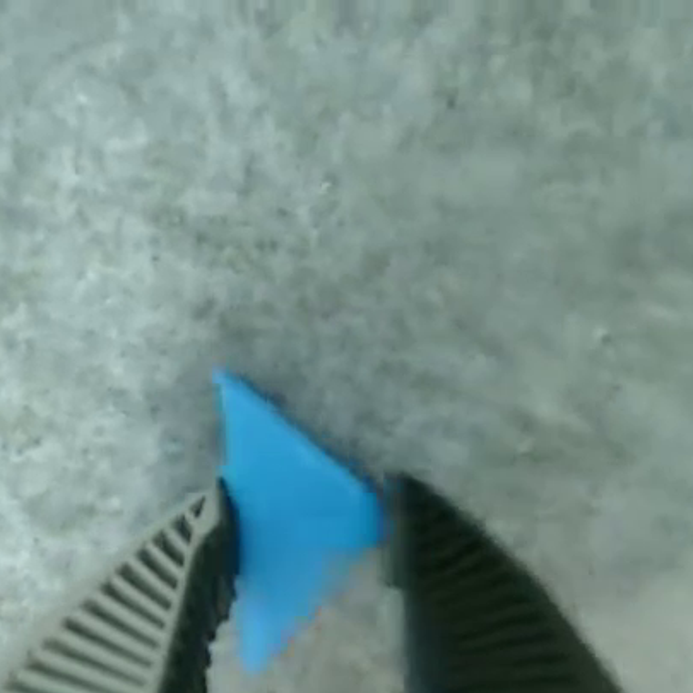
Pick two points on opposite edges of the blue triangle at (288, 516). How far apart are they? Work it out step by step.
Actual size ≈ 2.2 cm
Endpoints: (236, 521), (382, 507)
Size in the image = √((382 − 236)² + (521 − 507)²) = 147 px
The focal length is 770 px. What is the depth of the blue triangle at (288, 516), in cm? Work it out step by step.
Distance from the camera = focal length × actual size ÷ size in the image = 770 × 2.2 ÷ 147 = 11.5 cm
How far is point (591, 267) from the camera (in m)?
0.114
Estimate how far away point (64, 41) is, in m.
0.098
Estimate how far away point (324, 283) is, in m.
0.111
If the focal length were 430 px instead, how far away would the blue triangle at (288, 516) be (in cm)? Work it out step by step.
Distance from the camera = focal length × actual size ÷ size in the image = 430 × 2.2 ÷ 147 = 6.4 cm
